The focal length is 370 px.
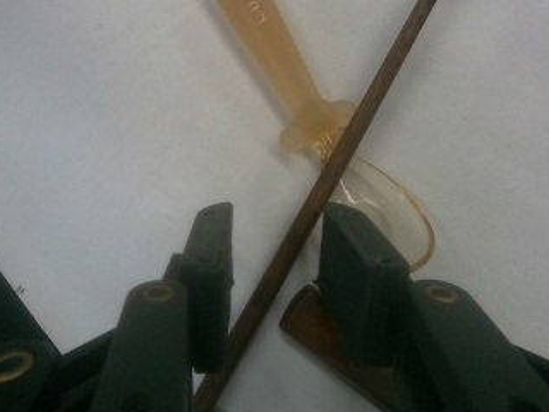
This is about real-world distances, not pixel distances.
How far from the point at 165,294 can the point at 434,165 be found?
10.1 centimetres

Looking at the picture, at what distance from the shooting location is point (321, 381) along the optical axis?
4.55 inches

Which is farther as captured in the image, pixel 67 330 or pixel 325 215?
pixel 67 330

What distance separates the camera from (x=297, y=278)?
12.3 cm

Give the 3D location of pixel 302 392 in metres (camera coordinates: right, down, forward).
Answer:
(0.008, 0.057, 0.115)

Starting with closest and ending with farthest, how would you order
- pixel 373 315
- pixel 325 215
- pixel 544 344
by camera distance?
pixel 373 315 < pixel 325 215 < pixel 544 344

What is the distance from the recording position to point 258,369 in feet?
0.383

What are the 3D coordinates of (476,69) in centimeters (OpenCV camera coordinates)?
(7.0, -4.8, 13.7)

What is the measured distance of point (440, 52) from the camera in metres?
0.138

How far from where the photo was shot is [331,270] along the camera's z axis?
0.291 ft

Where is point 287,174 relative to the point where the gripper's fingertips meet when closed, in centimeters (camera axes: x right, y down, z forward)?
(0.5, -1.8, 1.7)

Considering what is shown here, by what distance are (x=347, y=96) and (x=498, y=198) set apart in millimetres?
60

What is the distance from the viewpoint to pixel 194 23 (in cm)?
14.4

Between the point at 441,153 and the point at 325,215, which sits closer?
the point at 325,215

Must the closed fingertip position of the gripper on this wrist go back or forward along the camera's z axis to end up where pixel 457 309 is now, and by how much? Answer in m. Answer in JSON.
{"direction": "back", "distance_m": 0.048}

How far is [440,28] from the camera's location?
141 mm

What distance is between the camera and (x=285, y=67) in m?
0.133

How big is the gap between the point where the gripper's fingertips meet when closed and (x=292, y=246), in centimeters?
1.3

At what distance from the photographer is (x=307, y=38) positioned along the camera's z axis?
0.464ft

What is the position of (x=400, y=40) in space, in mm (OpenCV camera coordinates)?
(45, -60, 139)

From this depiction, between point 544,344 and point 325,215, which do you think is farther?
point 544,344

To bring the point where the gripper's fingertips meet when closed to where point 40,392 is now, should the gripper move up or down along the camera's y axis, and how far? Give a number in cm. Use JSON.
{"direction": "down", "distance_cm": 1.9}

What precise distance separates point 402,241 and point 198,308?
0.078m

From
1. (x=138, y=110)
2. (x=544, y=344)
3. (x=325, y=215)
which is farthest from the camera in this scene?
(x=138, y=110)

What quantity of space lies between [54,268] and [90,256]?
14 millimetres

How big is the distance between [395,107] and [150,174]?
0.295ft

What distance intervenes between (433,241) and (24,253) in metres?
0.141
